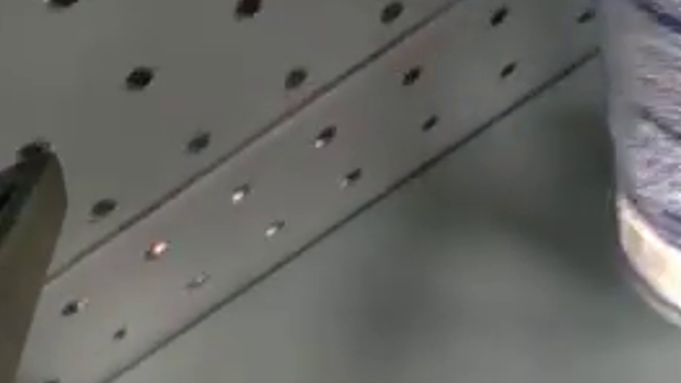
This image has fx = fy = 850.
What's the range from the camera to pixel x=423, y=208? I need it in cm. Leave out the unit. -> 23.2
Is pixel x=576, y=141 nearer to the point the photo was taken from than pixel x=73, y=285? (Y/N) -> N
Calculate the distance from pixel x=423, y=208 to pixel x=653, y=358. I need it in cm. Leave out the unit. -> 7.0
